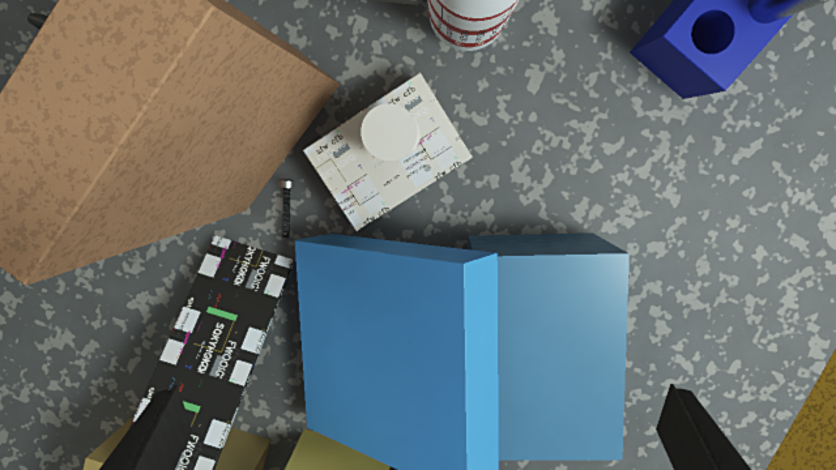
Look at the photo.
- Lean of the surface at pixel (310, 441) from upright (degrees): 0
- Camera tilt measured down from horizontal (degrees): 80
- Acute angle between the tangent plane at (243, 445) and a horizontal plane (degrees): 90
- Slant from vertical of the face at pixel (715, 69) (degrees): 89
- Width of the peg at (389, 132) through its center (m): 0.032
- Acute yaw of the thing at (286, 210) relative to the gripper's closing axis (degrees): 86
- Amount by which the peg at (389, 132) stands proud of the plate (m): 0.048
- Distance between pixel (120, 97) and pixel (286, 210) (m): 0.225
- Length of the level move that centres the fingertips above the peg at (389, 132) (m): 0.061
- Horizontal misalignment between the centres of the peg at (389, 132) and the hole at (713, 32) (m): 0.199
